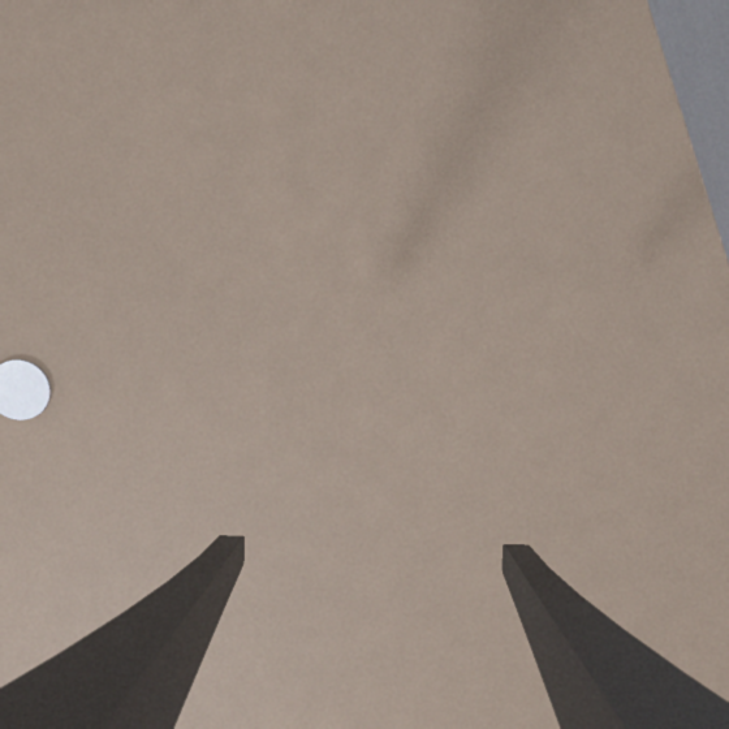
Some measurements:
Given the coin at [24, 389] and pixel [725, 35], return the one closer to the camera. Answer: coin at [24, 389]
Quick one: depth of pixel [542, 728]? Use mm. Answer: 242
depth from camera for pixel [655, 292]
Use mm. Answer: 221
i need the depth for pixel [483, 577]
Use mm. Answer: 233
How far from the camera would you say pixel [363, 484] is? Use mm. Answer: 226
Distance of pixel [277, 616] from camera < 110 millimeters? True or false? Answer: False.
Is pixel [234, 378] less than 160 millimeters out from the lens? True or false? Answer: False.
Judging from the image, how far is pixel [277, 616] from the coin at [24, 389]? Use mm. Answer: 128
